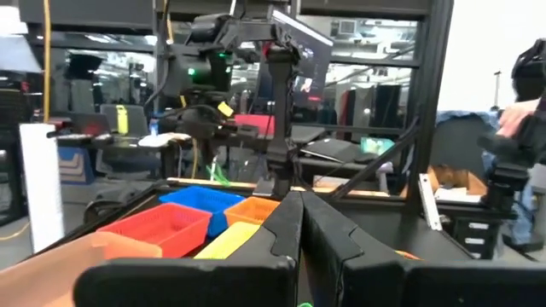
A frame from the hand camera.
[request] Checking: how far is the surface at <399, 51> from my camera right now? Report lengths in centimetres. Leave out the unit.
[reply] 304.2
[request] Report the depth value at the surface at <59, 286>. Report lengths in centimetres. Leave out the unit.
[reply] 35.4
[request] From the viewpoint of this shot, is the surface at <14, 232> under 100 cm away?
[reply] No.
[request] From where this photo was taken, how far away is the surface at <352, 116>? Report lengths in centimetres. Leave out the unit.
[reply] 365.2
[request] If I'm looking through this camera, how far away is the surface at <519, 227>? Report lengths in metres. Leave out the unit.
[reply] 1.407
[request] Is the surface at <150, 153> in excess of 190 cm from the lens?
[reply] Yes.
